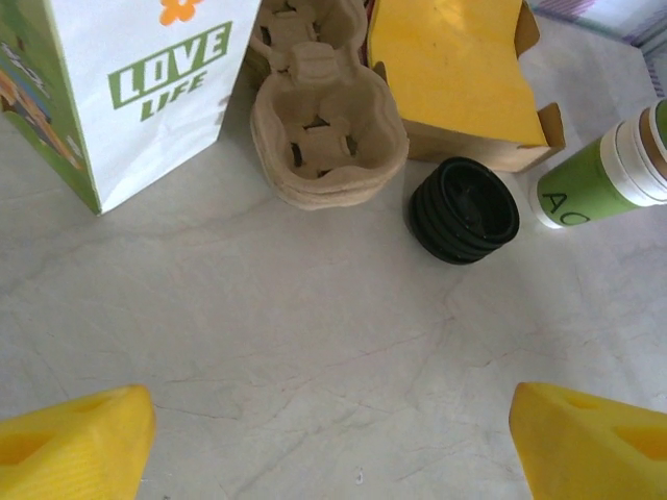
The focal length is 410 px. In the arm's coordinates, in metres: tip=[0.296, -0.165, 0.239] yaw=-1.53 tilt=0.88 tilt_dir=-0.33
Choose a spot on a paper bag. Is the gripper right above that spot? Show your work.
Paper bag: at (125, 94)
Where the gripper would land: (202, 403)
Error right in the picture: about -0.066 m
Error up in the picture: about 0.141 m
Picture right, in the arm's axes = (cos(yaw), sin(yaw)) = (cos(-1.53), sin(-1.53)) = (0.041, -0.999)
Picture up, in the arm's axes = (-sin(yaw), cos(yaw)) = (0.999, 0.041)
Move = error right * picture right + error up * picture up = -0.066 * (0.041, -0.999) + 0.141 * (0.999, 0.041) = (0.138, 0.072) m
New position = tip + move = (0.296, -0.165) + (0.138, 0.072) = (0.434, -0.093) m
Distance to move = sqrt(0.138^2 + 0.072^2) = 0.156 m
Lined up (within 0.02 m)? 0.156 >= 0.02, so no
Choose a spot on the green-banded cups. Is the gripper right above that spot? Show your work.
Green-banded cups: at (599, 179)
Where the gripper would land: (202, 403)
Error right in the picture: about 0.328 m
Error up in the picture: about 0.193 m
Picture right, in the arm's axes = (cos(yaw), sin(yaw)) = (cos(-1.53), sin(-1.53)) = (0.041, -0.999)
Picture up, in the arm's axes = (-sin(yaw), cos(yaw)) = (0.999, 0.041)
Move = error right * picture right + error up * picture up = 0.328 * (0.041, -0.999) + 0.193 * (0.999, 0.041) = (0.206, -0.320) m
New position = tip + move = (0.296, -0.165) + (0.206, -0.320) = (0.502, -0.485) m
Distance to move = sqrt(0.206^2 + (-0.320)^2) = 0.381 m
Lined up (within 0.02 m)? 0.381 >= 0.02, so no
